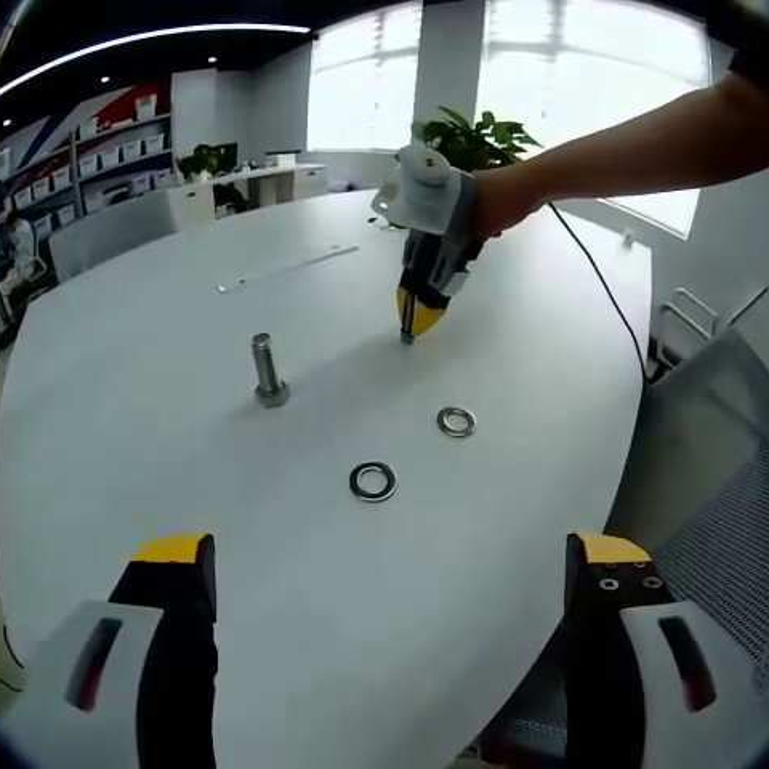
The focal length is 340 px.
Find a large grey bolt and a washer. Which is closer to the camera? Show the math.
Large grey bolt: at (271, 391), depth ≈ 29.4 cm
Washer: at (364, 468), depth ≈ 25.3 cm
Depths: 25.3 < 29.4
Answer: washer
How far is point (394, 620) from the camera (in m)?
0.169
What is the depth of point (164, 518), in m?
0.204
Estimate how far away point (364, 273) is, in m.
0.546
